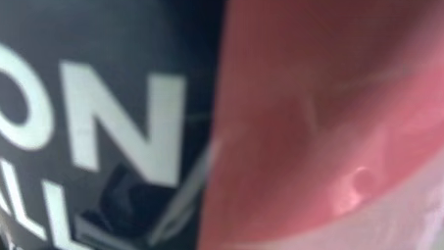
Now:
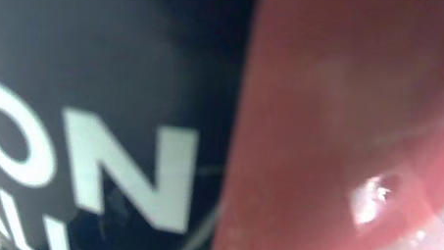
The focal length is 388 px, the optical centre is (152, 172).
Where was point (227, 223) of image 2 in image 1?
moved
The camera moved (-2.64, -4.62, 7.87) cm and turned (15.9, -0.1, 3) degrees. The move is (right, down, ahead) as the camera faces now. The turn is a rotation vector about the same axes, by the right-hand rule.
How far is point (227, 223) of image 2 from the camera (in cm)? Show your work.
In image 1: it moved, so can't triangulate
Depth: about 4.3 cm
